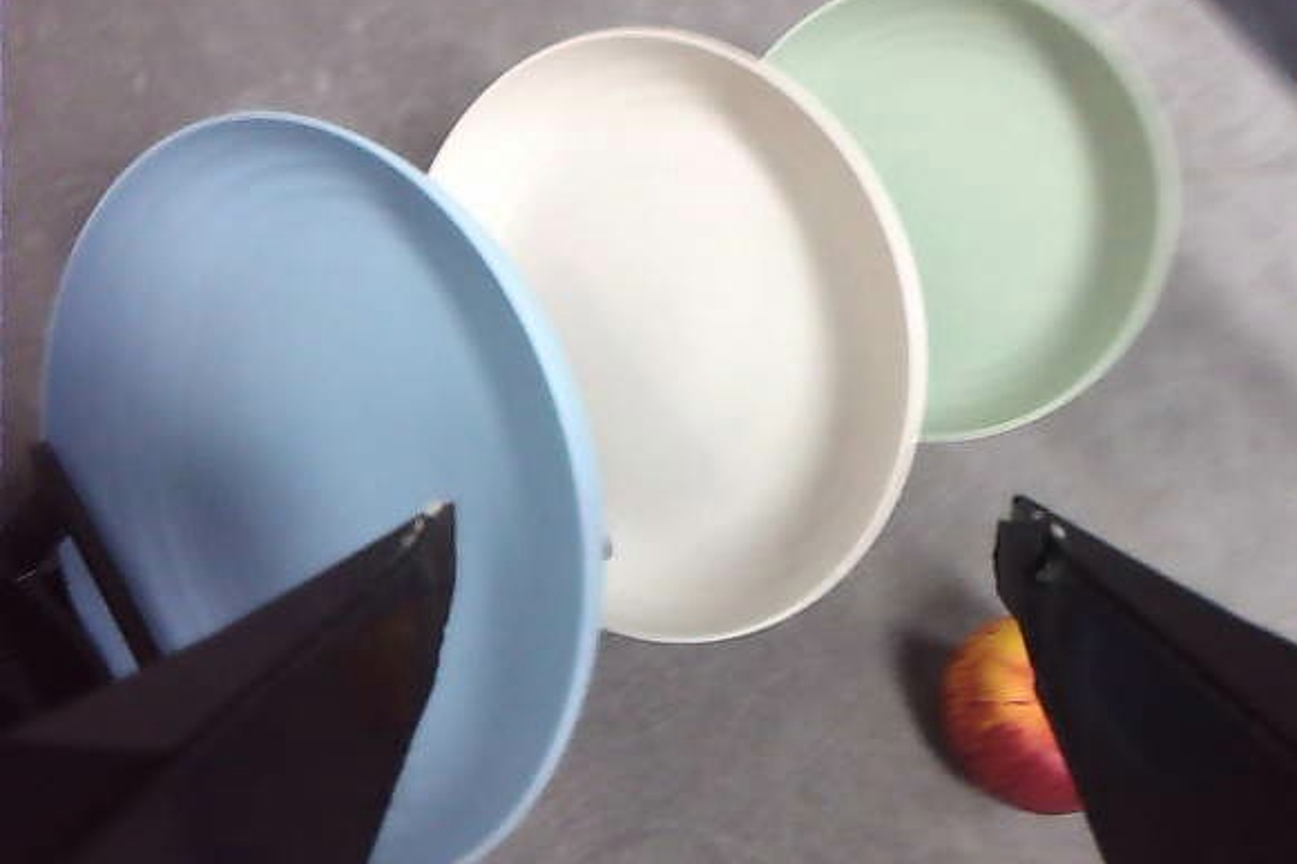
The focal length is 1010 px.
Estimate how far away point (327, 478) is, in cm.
28.9
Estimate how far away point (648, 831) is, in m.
0.350
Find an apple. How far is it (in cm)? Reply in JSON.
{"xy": [994, 720], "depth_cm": 37.6}
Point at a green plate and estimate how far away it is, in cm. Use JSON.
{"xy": [1014, 139], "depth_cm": 43.0}
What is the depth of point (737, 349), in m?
0.337
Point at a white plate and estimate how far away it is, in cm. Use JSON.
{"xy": [706, 240], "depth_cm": 33.7}
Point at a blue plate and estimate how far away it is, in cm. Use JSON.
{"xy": [300, 356], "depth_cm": 28.5}
